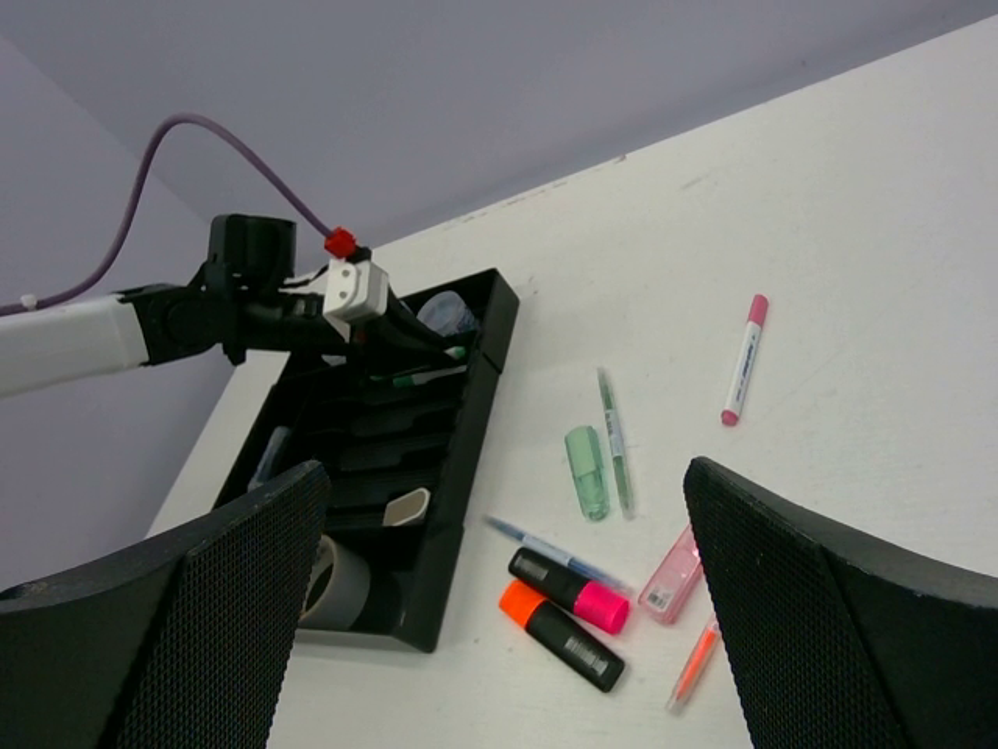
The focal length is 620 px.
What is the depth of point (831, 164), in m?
0.564
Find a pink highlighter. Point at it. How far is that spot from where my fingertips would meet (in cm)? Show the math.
Where the fingertips would meet: at (505, 458), depth ~ 14.9 cm
Pink highlighter: at (666, 592), depth ~ 40.1 cm
Forward = object depth - fingertip depth = 40.1 - 14.9 = 25.2 cm
Right of the fingertips ~ 10.3 cm
Down from the fingertips ~ 11.8 cm
Distance = sqrt(forward**2 + right**2 + down**2) = sqrt(25.2**2 + 10.3**2 + 11.8**2) = 29.7 cm
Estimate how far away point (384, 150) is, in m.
0.853
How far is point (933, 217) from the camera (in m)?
0.476
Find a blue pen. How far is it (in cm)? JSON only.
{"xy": [532, 542], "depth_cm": 48.8}
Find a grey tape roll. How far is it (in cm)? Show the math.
Pixel: (337, 593)
Edge pixels: (327, 629), (349, 550)
Size in the image = sqrt((349 - 327)**2 + (629 - 550)**2) = 82 px
Real size ~ 6.7 cm
Depth = focal length * real size / size in the image = 620 * 6.7 / 82 = 50.7 cm
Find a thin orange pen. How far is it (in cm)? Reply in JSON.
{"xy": [705, 646], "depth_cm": 37.8}
